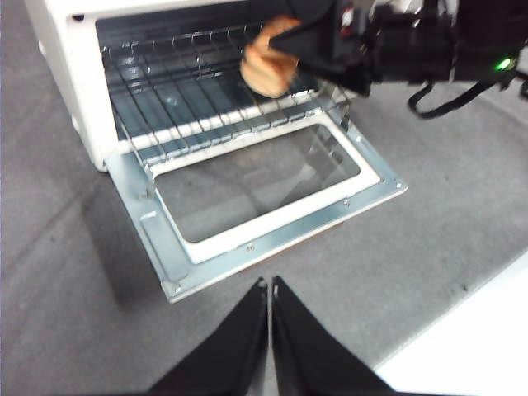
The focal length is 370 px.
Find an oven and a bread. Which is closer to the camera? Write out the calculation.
Oven: pixel (228, 173), depth ≈ 44.4 cm
Bread: pixel (268, 70), depth ≈ 37.1 cm
Compare the depths: 37.1 < 44.4
Answer: bread
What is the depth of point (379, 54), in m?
0.324
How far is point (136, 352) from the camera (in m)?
0.321
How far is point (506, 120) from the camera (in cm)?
62.4
